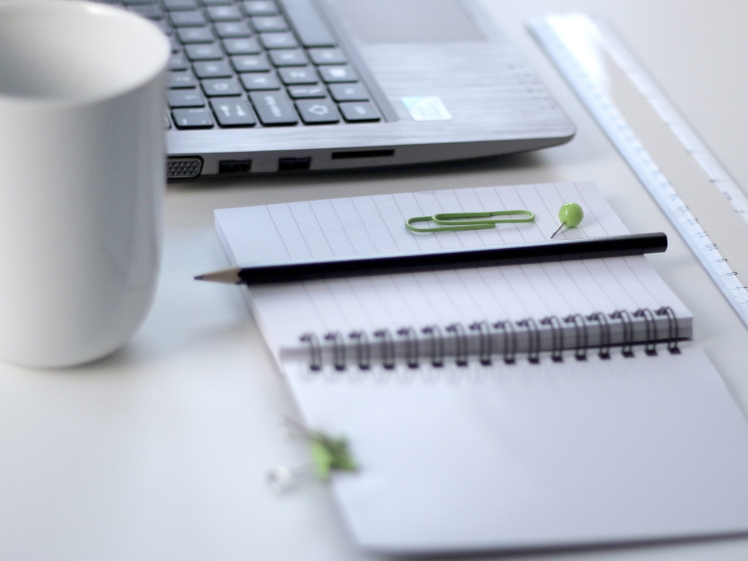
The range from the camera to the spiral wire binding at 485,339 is 46.3 cm.
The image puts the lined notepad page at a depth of 48.3 cm.
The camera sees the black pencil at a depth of 48.5 cm.
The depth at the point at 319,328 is 46.0 cm.
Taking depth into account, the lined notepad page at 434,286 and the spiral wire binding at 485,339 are 3.1 cm apart.
